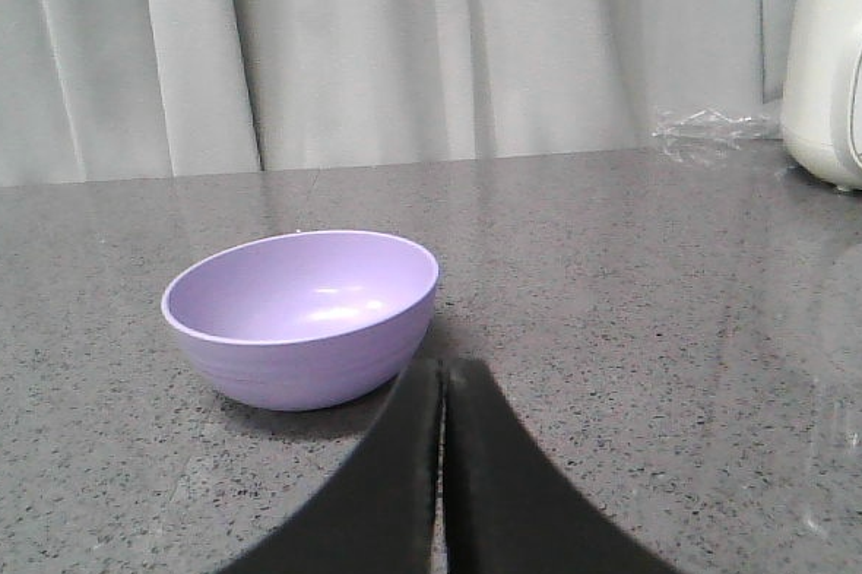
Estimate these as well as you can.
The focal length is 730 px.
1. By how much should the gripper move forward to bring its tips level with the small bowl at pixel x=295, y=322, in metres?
Something like 0.258 metres.
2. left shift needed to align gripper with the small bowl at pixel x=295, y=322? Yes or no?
Yes
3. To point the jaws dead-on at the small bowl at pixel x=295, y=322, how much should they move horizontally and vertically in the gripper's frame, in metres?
The gripper should go 0.080 metres left and 0.120 metres down.
